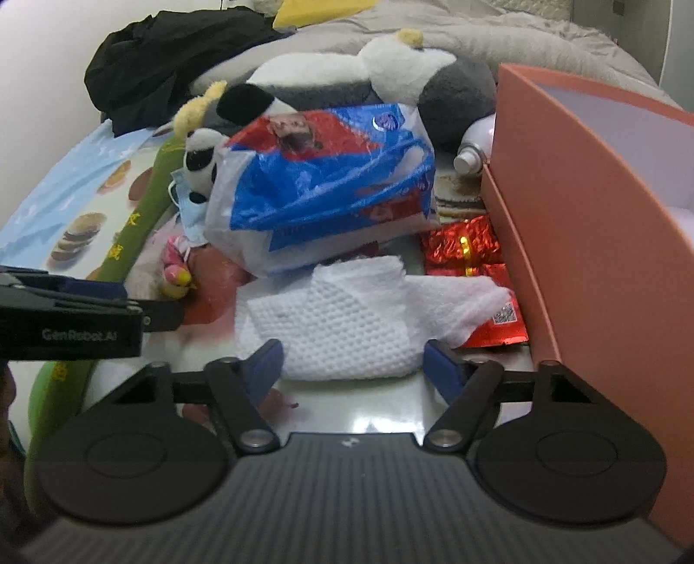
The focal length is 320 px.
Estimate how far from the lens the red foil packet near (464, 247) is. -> Maybe 8.1in.
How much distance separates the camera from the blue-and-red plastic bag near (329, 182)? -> Somewhere near 6.9in.
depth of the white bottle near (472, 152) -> That's 10.0in.
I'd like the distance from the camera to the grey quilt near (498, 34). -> The grey quilt near (498, 34) sits about 16.6in away.
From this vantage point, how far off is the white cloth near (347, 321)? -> That's 5.9in.
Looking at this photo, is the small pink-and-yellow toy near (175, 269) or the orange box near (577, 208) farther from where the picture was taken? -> The small pink-and-yellow toy is more distant.
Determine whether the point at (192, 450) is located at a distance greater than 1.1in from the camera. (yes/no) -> Yes.
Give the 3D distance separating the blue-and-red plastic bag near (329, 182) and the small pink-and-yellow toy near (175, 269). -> Approximately 4.9in.
